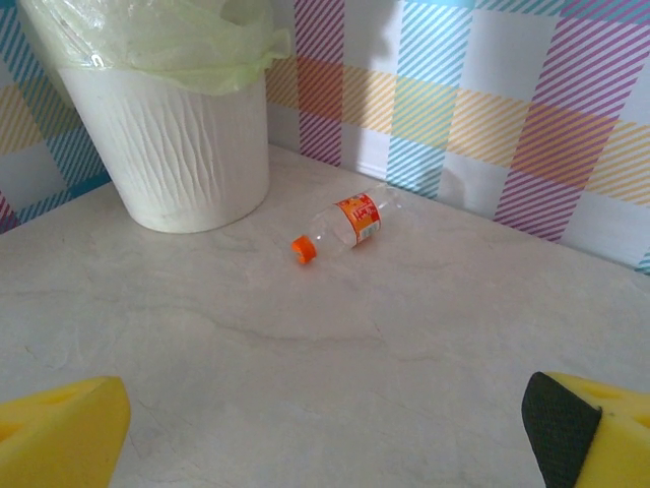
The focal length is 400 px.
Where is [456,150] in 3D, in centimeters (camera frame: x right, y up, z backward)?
(18.7, 13.0, -54.7)

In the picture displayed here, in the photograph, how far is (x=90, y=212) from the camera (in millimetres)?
594

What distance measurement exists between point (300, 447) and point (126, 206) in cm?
41.3

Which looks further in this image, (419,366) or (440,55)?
(440,55)

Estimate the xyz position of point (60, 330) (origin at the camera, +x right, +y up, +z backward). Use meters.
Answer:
(-0.281, -0.092, -0.428)

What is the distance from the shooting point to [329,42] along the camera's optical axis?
1.890ft

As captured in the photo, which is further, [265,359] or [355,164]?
[355,164]

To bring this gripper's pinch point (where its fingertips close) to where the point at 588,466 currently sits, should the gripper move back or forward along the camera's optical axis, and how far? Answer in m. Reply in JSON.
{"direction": "back", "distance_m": 0.021}

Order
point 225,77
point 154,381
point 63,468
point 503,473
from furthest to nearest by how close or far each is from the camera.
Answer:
point 225,77 > point 154,381 > point 503,473 > point 63,468

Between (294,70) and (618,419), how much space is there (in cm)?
65.8

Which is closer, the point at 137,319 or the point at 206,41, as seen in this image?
the point at 206,41

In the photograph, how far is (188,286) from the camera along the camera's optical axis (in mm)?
475

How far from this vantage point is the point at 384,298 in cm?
45.4

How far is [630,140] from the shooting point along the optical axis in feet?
1.390

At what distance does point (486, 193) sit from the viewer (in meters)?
0.553

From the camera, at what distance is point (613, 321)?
422 millimetres

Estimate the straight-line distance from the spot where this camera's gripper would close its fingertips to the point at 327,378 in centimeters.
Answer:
30.0

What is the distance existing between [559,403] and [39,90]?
0.738 metres

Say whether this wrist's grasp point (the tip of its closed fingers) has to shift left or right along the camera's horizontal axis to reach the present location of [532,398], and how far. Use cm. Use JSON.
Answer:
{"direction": "right", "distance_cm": 4.7}

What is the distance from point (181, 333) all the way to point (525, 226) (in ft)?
1.514

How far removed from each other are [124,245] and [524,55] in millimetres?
543

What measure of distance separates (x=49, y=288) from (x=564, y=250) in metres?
0.642

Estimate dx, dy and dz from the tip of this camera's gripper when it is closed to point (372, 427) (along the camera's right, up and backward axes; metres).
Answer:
(0.043, -0.122, -0.250)

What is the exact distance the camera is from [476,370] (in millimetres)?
382

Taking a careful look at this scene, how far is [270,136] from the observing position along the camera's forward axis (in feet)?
2.462

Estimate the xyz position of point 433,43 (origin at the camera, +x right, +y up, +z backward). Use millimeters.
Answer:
(140, 250, -491)

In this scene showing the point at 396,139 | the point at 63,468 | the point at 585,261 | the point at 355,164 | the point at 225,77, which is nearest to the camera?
the point at 63,468
